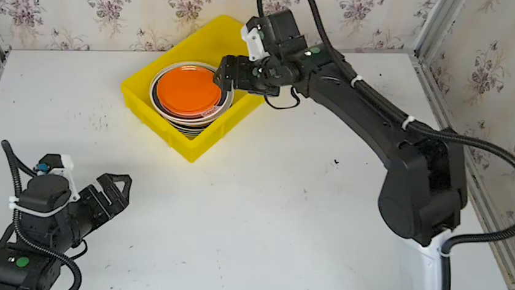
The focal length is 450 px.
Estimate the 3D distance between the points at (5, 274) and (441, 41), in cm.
118.7
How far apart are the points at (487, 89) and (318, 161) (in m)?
0.44
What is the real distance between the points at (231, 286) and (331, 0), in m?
0.76
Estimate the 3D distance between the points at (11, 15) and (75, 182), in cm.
65.2
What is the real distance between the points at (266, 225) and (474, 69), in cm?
64.8
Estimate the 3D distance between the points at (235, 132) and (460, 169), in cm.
57.8
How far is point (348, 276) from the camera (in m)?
0.86
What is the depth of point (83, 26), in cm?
121.8
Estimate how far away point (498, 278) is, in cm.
86.2
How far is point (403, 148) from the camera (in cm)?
54.7
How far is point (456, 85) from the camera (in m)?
1.17
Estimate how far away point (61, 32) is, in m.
1.24
